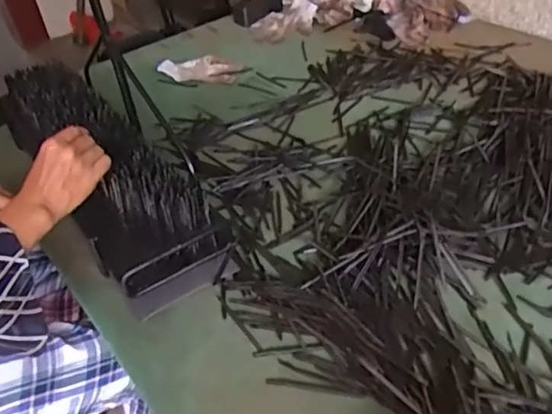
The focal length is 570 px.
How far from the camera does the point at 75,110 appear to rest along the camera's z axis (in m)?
0.961

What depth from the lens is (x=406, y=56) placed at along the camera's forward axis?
118.0 centimetres

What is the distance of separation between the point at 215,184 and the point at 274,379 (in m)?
0.373

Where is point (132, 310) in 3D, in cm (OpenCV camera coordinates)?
(-17.7, 12.7, 69.6)

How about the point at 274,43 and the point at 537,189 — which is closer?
the point at 537,189

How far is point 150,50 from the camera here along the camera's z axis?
1333mm

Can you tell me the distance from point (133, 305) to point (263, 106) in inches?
21.16

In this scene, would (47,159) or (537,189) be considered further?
(537,189)

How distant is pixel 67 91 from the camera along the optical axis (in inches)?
37.81

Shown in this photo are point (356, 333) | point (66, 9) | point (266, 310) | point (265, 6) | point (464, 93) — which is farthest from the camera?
point (66, 9)

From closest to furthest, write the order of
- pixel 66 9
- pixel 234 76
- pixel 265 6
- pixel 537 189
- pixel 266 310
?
pixel 266 310
pixel 537 189
pixel 234 76
pixel 265 6
pixel 66 9

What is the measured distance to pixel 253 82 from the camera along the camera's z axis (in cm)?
117.6

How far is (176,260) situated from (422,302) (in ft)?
1.019

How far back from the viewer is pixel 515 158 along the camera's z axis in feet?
2.727

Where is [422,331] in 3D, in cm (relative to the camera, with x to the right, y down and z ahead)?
(16.8, 14.3, 64.5)

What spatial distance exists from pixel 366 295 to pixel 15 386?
1.486 feet

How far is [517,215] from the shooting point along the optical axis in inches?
29.99

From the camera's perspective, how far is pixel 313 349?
651 mm

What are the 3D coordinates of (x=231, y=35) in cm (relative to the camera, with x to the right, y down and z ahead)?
(-10.8, -41.3, 136.7)

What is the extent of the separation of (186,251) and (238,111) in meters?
0.442

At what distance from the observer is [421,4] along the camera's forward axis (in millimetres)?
1297

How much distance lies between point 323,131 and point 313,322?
442 millimetres

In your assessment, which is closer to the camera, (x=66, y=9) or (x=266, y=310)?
(x=266, y=310)
